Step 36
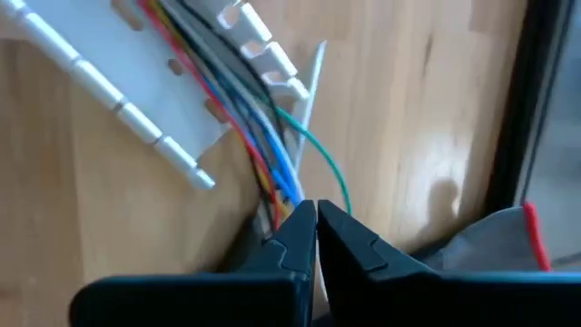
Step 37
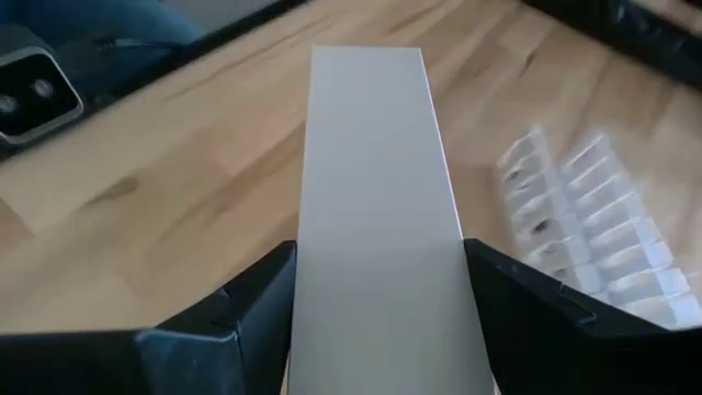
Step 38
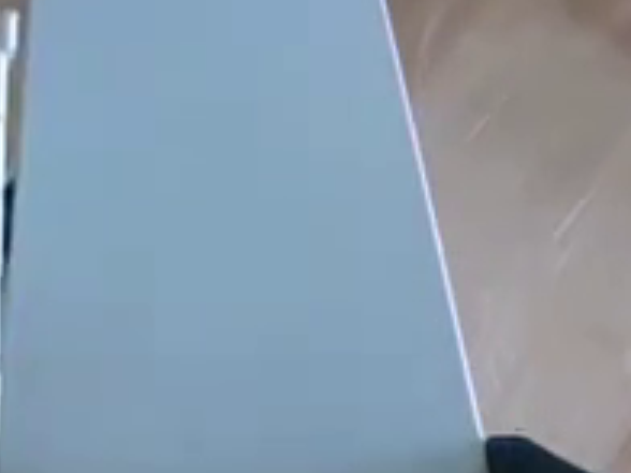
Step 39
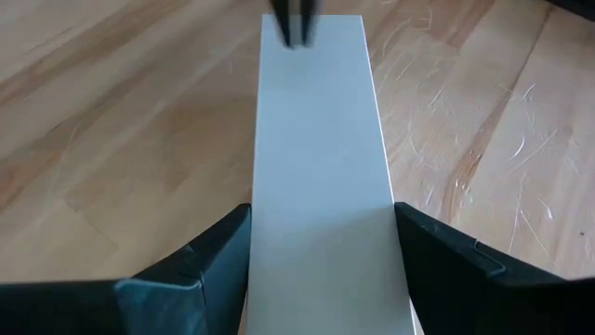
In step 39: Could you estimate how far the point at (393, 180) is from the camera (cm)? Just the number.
17.2
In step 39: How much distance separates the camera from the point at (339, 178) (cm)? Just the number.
10.4
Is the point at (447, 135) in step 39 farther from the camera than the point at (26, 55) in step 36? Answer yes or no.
Yes
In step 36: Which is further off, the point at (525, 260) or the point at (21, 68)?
point at (525, 260)
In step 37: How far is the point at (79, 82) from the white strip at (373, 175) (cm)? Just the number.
20.5
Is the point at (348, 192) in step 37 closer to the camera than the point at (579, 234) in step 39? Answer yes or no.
Yes
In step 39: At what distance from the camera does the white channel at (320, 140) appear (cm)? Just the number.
11.2
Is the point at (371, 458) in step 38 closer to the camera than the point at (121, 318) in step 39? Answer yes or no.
No
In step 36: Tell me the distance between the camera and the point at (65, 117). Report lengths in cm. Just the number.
11.6
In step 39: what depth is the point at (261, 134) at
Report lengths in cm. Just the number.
11.2
